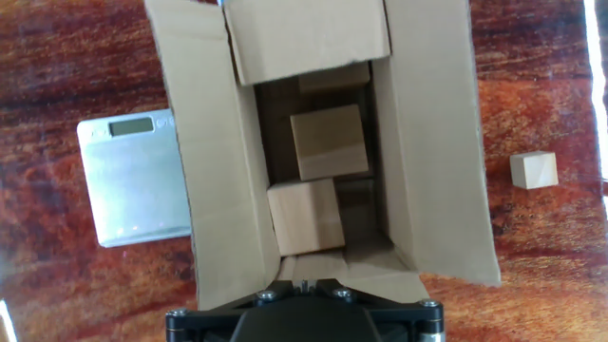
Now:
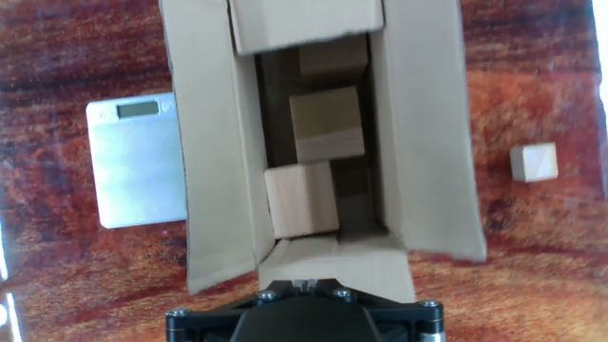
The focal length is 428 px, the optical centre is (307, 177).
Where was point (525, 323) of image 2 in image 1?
[526, 322]
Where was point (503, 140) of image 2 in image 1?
[503, 147]
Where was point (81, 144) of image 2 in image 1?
[73, 163]
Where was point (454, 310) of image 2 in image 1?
[457, 312]
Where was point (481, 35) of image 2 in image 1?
[480, 44]
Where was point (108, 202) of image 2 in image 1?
[106, 222]
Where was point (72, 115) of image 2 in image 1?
[62, 133]
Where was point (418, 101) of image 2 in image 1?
[428, 129]
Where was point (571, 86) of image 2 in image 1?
[569, 94]
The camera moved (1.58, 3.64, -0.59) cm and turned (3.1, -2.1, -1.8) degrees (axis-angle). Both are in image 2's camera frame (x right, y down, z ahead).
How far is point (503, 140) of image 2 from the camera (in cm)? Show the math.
In image 1: (503, 147)
Lens distortion: small
With the camera's turn undone = (503, 147) rotated by (-3.1, 2.1, 1.8) degrees = (522, 176)
Parallax in y = 176 - 140 = 36 px
Pixels from centre = 176 - 177 = -1 px
Depth = (focal length · move down - pixels from centre · move ahead) / parallax = (428 · 3.64 - (-1) · (-0.59)) / 36 = (1557.92 - 0.59) / 36 = 1557.33 / 36 = 43.3 cm
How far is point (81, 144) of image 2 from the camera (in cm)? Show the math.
In image 1: (73, 163)
Lens distortion: small
With the camera's turn undone = (73, 163) rotated by (-3.1, 2.1, 1.8) degrees = (93, 179)
Parallax in y = 179 - 144 = 35 px
Pixels from centre = 179 - 177 = 2 px
Depth = (focal length · move down - pixels from centre · move ahead) / parallax = (428 · 3.64 - 2 · (-0.59)) / 35 = (1557.92 - (-1.18)) / 35 = 1559.1 / 35 = 44.5 cm
